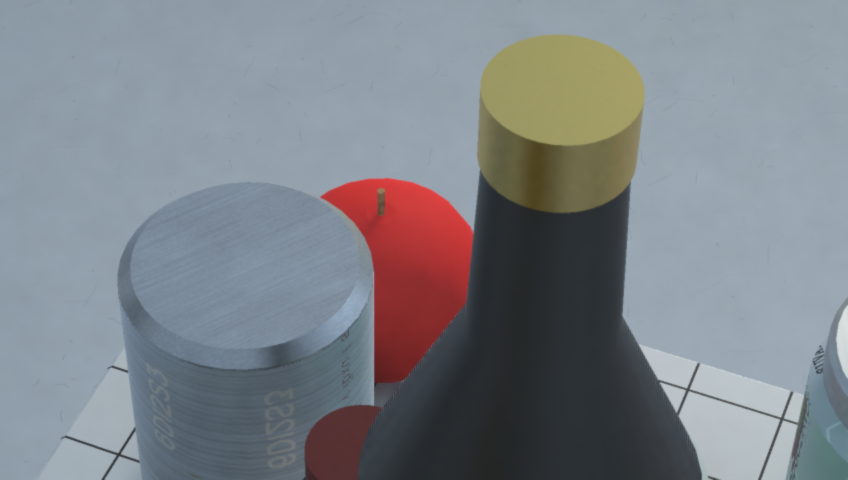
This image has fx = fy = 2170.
direct distance the can seen at (243, 330)–the point at (275, 177): 50.0 inches
direct distance the point at (194, 461)–the point at (217, 205): 3.0 inches
direct distance the point at (462, 266)–the point at (315, 187): 45.9 inches
direct distance the point at (441, 248)–the point at (80, 469): 5.5 inches
farther from lens, the point at (441, 248) or the can seen at (243, 330): the point at (441, 248)
additional distance the point at (315, 187) beyond the point at (80, 469): 45.5 inches
